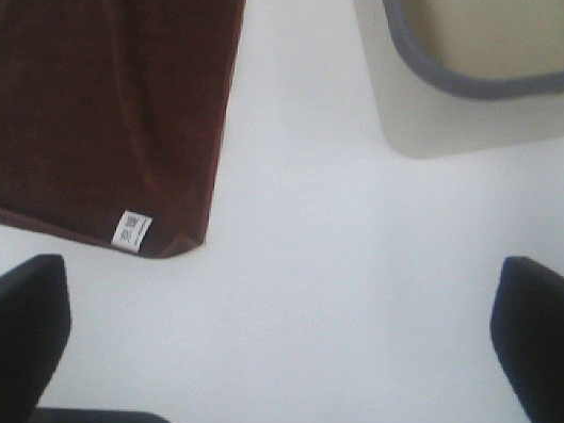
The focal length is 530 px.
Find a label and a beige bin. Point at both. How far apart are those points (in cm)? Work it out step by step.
Label: at (133, 226), depth ~ 46.4 cm
Beige bin: at (490, 16), depth ~ 50.5 cm
Offset in the image plane ~ 37.8 cm
Depth offset = 50.5 - 46.4 = 4.1 cm
Straight-line distance = sqrt(offset in the image plane**2 + depth offset**2) = sqrt(37.8**2 + 4.1**2) = 38.0 cm
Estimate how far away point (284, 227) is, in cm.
45.5
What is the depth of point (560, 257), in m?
0.433
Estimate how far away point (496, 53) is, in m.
0.495
